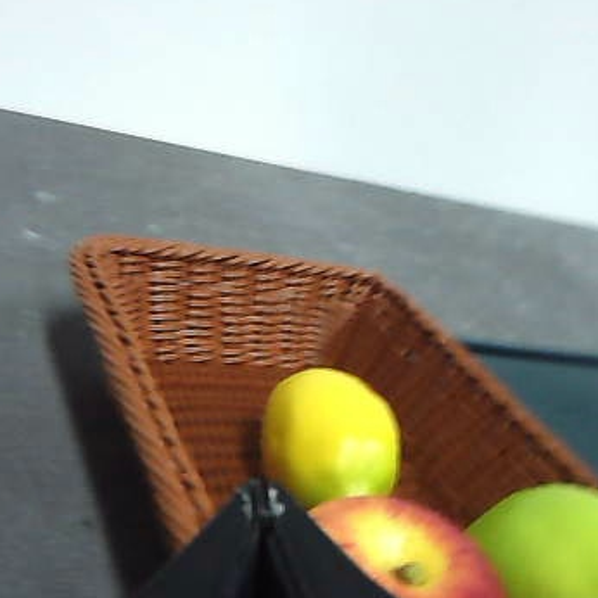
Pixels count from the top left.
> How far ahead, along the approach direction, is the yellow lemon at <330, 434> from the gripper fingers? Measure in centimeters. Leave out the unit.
15.4
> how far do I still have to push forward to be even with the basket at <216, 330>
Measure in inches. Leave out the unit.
11.1
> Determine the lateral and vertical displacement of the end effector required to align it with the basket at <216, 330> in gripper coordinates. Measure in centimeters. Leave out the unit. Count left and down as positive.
(2.4, 6.5)
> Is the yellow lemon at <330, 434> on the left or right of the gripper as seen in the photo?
right
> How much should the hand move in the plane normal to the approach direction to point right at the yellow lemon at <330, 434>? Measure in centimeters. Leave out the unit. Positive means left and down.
(-2.6, 6.3)
